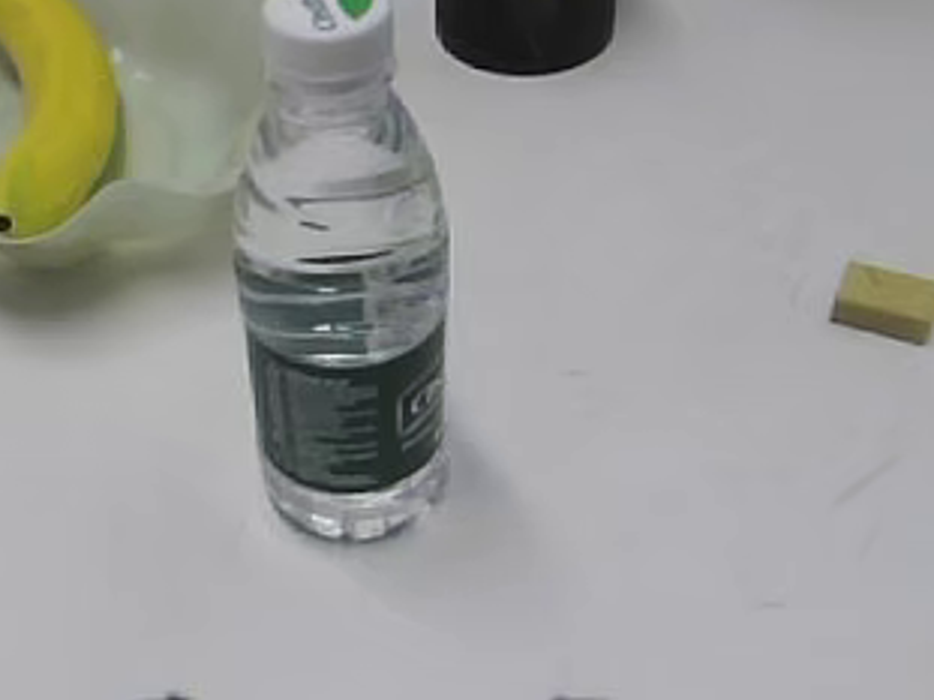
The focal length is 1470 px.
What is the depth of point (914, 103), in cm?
59.2
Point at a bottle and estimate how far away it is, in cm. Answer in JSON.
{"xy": [340, 208], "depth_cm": 36.8}
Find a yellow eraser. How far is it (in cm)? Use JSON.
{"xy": [887, 301], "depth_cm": 49.9}
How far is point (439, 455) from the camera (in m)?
0.46
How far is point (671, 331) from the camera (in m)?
0.51
